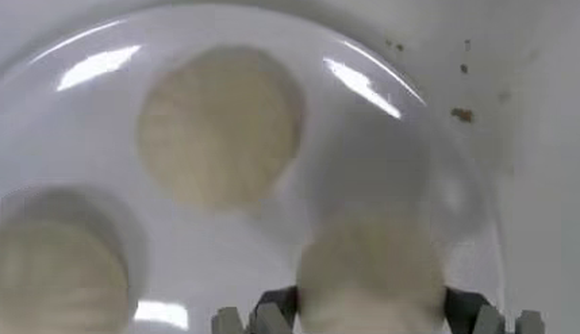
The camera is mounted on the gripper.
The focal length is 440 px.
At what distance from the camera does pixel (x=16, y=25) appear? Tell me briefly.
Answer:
Approximately 28 cm.
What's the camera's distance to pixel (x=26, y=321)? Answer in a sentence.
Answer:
The camera is 26 cm from pixel (x=26, y=321).
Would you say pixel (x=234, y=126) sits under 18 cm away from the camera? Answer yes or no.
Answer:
No.
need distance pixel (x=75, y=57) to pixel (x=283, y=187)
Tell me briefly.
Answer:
Straight line: 13 cm.
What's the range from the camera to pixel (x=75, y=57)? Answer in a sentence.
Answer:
It's about 26 cm away.
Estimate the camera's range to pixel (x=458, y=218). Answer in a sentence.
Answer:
The camera is 27 cm from pixel (x=458, y=218).
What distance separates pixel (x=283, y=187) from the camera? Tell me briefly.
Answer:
27 cm from the camera.
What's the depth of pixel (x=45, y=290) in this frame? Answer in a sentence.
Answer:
The depth is 26 cm.
